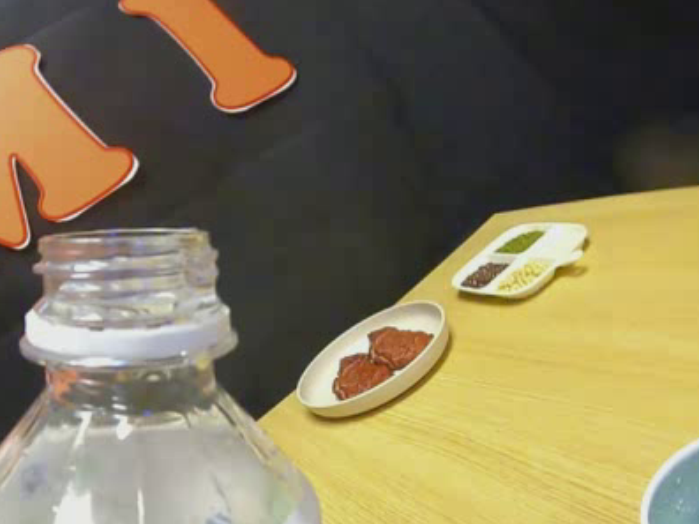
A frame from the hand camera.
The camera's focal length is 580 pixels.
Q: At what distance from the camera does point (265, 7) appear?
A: Maybe 89.9cm.
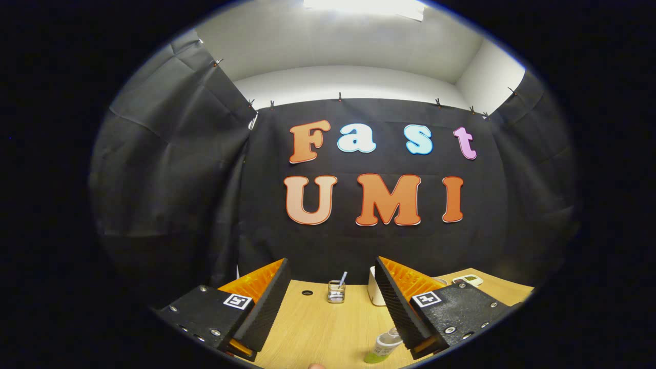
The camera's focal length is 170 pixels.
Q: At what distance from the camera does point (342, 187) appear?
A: Maybe 89.4cm.
